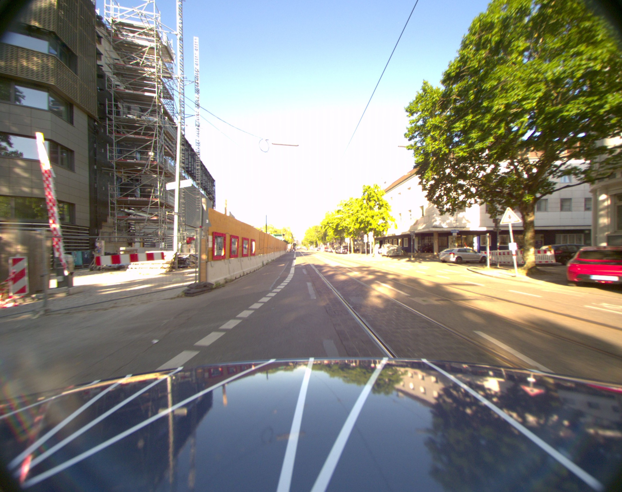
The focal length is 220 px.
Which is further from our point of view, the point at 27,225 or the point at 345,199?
the point at 345,199

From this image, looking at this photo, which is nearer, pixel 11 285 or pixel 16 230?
pixel 11 285

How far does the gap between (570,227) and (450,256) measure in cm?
1881

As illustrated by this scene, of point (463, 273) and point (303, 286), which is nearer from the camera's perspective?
point (303, 286)

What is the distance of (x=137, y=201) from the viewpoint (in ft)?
57.4

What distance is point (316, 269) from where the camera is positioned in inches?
644

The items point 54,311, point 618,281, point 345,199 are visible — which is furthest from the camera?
point 345,199

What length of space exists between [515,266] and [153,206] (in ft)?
95.1

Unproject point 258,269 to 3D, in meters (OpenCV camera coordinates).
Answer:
(-3.92, 1.53, 16.04)

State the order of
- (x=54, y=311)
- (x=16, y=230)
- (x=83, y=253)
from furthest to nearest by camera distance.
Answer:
(x=83, y=253) → (x=16, y=230) → (x=54, y=311)

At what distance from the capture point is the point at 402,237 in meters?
34.2

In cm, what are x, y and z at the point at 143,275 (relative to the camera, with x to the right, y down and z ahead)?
(-956, 153, 1236)

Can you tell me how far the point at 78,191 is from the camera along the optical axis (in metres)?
14.6

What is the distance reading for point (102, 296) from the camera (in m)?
7.64

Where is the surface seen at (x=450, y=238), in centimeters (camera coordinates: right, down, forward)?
(1738, -124, 2751)

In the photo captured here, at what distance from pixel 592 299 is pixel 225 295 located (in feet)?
40.0

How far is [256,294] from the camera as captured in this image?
7.71 metres

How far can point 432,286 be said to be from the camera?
9.50 m

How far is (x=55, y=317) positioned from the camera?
17.6 feet

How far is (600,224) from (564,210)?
19423 millimetres

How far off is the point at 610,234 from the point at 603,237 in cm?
29

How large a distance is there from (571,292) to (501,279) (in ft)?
8.99

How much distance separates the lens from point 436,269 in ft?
53.0
